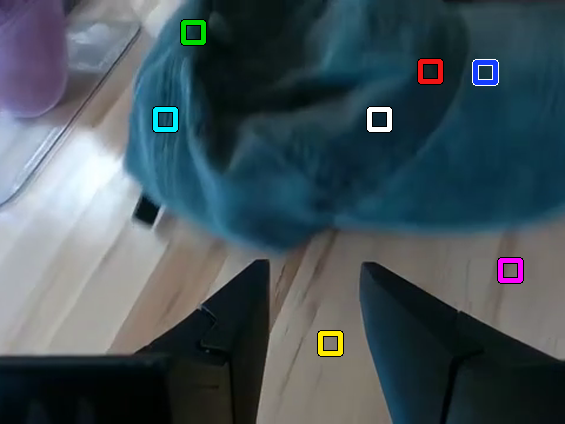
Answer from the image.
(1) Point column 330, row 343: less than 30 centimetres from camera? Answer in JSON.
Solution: {"value": true}
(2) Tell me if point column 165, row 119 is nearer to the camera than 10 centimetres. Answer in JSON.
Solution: {"value": false}
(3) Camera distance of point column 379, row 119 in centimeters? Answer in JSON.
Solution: {"value_cm": 16.6}
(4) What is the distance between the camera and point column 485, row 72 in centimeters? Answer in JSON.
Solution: {"value_cm": 16.8}
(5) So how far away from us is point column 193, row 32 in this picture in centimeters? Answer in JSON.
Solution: {"value_cm": 18.7}
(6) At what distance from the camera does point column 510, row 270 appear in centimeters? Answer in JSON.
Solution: {"value_cm": 16.9}
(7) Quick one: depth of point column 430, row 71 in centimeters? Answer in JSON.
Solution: {"value_cm": 16.6}
